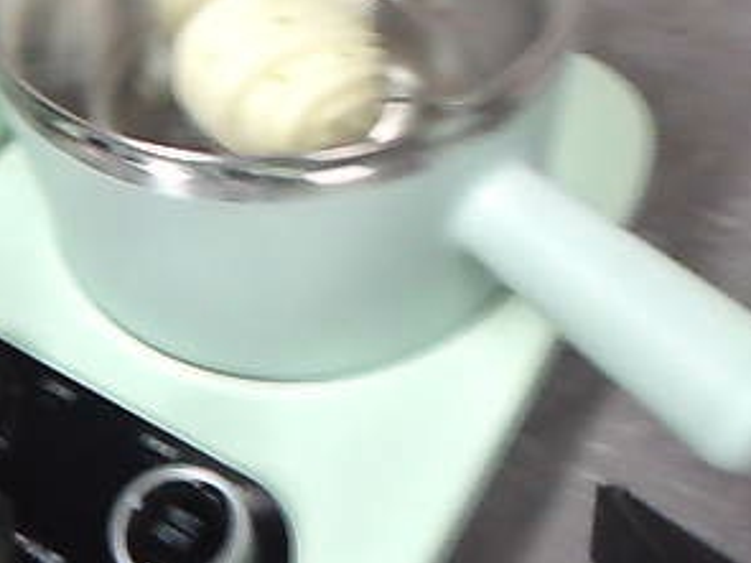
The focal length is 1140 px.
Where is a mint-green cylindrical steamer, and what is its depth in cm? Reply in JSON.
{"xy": [276, 268], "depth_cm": 27.3}
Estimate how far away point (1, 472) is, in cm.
30.0
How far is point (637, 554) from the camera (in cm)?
10.5
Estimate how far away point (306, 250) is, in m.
0.27
